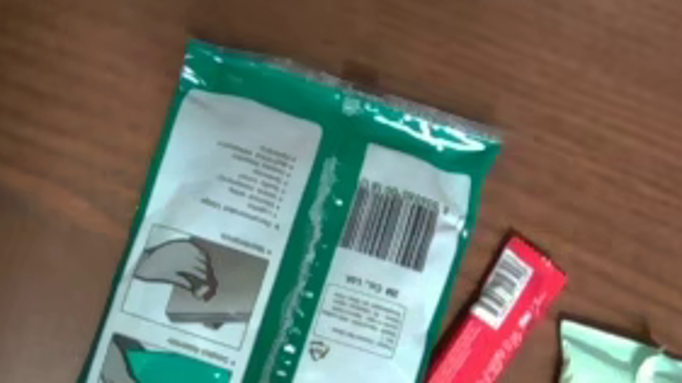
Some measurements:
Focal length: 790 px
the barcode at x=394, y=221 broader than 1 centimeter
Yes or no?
Yes

